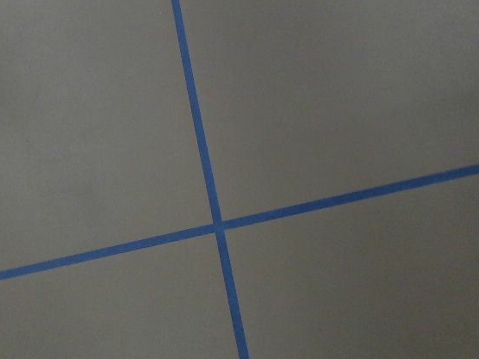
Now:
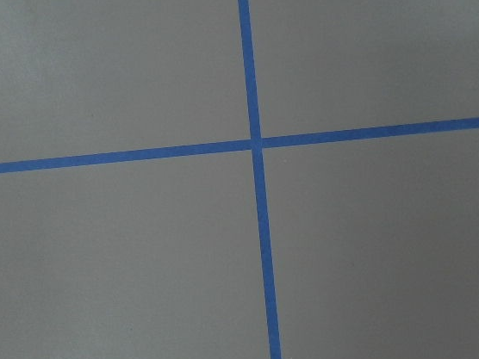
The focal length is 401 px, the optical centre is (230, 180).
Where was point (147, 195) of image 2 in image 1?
[128, 285]
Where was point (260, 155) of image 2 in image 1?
[223, 237]
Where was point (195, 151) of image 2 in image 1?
[166, 240]
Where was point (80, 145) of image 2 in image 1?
[70, 246]
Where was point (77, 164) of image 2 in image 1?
[68, 263]
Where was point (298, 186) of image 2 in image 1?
[259, 261]
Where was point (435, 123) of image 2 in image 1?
[373, 189]
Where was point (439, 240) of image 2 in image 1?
[397, 297]
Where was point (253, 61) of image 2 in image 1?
[208, 157]
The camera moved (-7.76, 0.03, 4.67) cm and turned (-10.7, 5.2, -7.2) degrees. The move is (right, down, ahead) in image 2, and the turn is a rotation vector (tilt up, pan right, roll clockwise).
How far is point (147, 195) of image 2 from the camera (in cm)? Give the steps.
Match in image 1: (128, 285)
Lens distortion: small
Corrected for the turn = (128, 285) rotated by (10.7, -5.2, 7.2) degrees = (84, 194)
Shift in x = 84 - 147 = -63 px
Pixels from centre = 84 - 230 = -146 px
Depth = (focal length * move right - pixels from centre * move ahead) / shift = (401 * (-7.76) - (-146) * 4.67) / (-63) = (-3111.76 - (-681.82)) / (-63) = -2429.94 / (-63) = 38.6 cm
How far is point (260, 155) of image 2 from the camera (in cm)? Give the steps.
Match in image 1: (223, 237)
Lens distortion: small
Corrected for the turn = (223, 237) rotated by (10.7, -5.2, 7.2) degrees = (184, 158)
Shift in x = 184 - 260 = -76 px
Pixels from centre = 184 - 230 = -46 px
Depth = (focal length * move right - pixels from centre * move ahead) / shift = (401 * (-7.76) - (-46) * 4.67) / (-76) = (-3111.76 - (-214.82)) / (-76) = -2896.94 / (-76) = 38.1 cm
